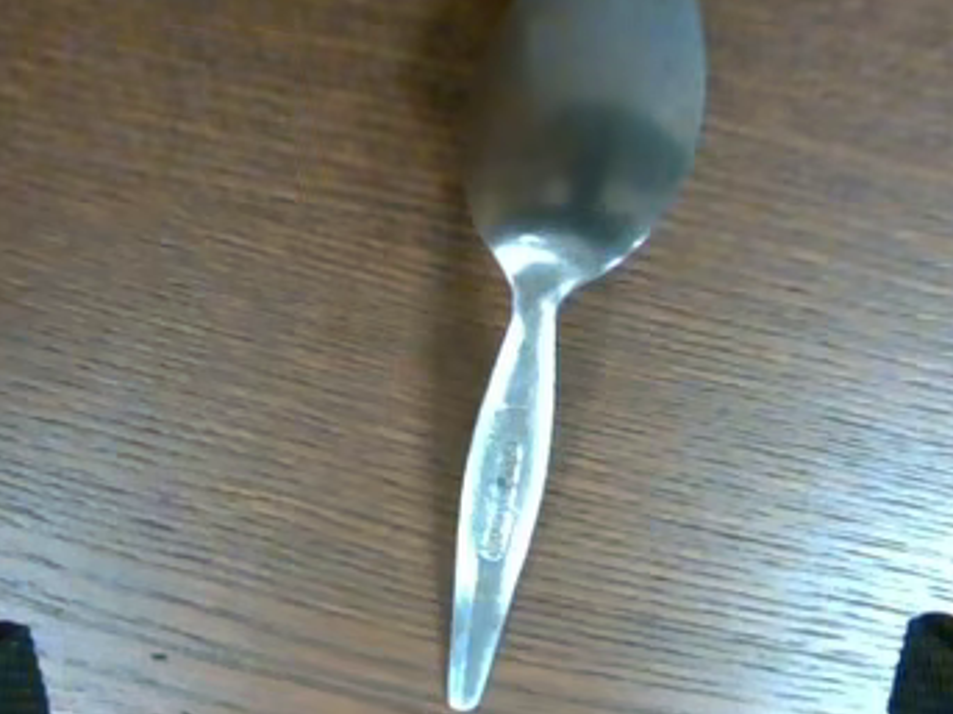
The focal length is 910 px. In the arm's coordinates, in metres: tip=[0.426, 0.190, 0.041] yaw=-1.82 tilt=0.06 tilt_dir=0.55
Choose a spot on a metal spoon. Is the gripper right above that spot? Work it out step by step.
Metal spoon: at (593, 98)
Spot straight below the gripper: (480, 469)
Error right in the image ≈ 0.012 m
Error up in the image ≈ 0.054 m
Image right, in the arm's axes = (cos(yaw), sin(yaw)) = (cos(-1.82), sin(-1.82)) = (-0.247, -0.969)
Image up, in the arm's axes = (-sin(yaw), cos(yaw)) = (0.969, -0.247)
Move = error right × image right + error up × image up = 0.012 × (-0.247, -0.969) + 0.054 × (0.969, -0.247) = (0.049, -0.025) m
New position = tip + move = (0.426, 0.190) + (0.049, -0.025) = (0.475, 0.165) m
Length of the move = √(0.049² + (-0.025)²) = 0.055 m
Lined up (within 0.02 m)? 0.055 ≥ 0.02, so no
